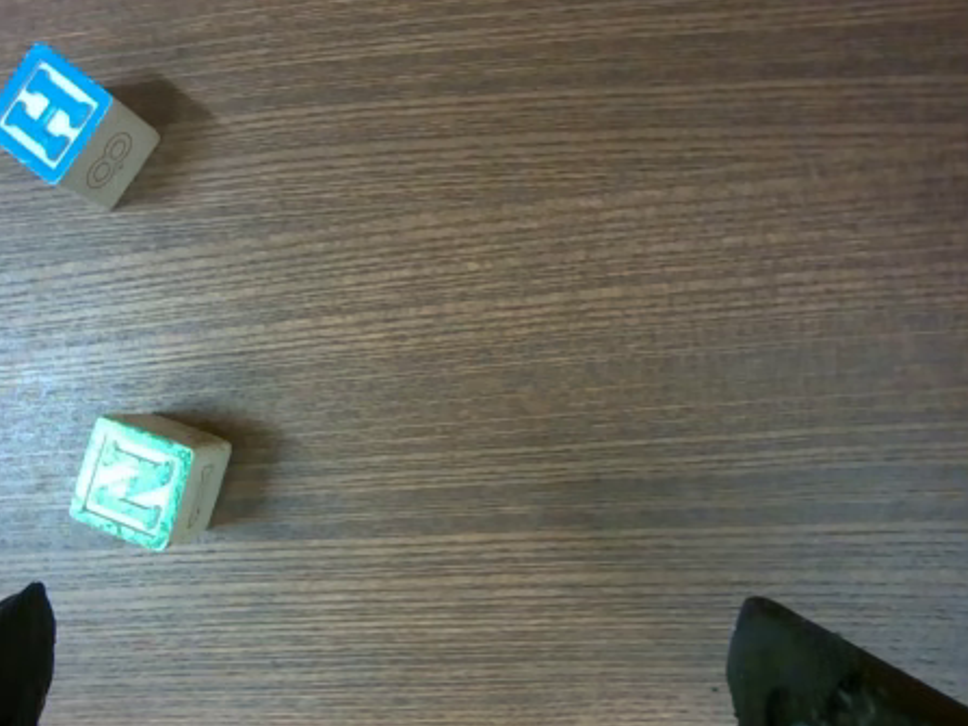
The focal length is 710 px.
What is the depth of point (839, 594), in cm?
19.4
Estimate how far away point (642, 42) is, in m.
0.203
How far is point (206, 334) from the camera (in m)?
0.217
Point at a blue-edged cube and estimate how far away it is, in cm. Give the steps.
Pixel: (59, 122)
Opposite edges: (37, 172), (102, 89)
Size in the image = √((102 - 37)² + (172 - 89)²) = 105 px
Real size ≈ 2.9 cm
Distance from the camera = focal length · real size / size in the image = 710 · 2.9 / 105 = 19.6 cm
